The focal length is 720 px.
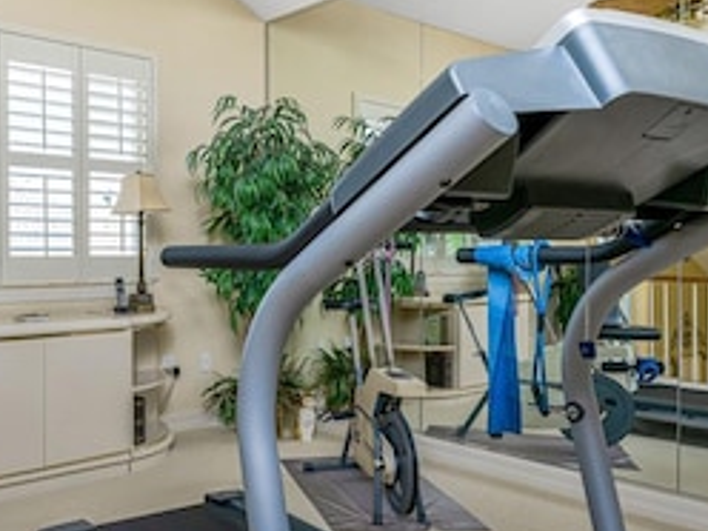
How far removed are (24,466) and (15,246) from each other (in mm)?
1205

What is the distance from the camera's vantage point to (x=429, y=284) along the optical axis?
430 centimetres

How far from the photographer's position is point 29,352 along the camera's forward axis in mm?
3146

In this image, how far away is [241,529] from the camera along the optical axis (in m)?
2.42

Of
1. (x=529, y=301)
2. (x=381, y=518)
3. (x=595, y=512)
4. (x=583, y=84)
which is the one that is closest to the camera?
(x=583, y=84)

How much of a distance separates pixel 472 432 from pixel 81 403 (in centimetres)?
209

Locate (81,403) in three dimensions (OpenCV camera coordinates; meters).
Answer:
(-1.35, 0.68, 3.35)

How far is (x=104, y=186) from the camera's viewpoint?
159 inches

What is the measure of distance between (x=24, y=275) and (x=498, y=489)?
8.71ft

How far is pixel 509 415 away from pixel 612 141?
8.99ft

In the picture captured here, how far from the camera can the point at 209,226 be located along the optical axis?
14.7 feet

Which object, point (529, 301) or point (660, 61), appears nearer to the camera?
point (660, 61)

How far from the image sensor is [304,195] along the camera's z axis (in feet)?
14.2

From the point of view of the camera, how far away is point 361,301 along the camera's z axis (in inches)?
156

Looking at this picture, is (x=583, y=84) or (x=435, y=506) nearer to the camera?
(x=583, y=84)

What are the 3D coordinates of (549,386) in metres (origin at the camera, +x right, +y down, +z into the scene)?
(0.88, 0.58, 3.65)

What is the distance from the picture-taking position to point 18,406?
122 inches

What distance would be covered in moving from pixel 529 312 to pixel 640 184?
2.49 meters

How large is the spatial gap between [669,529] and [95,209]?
10.4ft

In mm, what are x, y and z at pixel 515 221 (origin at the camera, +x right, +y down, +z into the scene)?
(265, -77, 1333)

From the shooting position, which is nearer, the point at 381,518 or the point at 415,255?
the point at 381,518

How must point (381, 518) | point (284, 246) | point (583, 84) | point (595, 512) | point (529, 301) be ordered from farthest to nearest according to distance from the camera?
point (529, 301)
point (381, 518)
point (595, 512)
point (284, 246)
point (583, 84)

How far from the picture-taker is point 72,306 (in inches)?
153
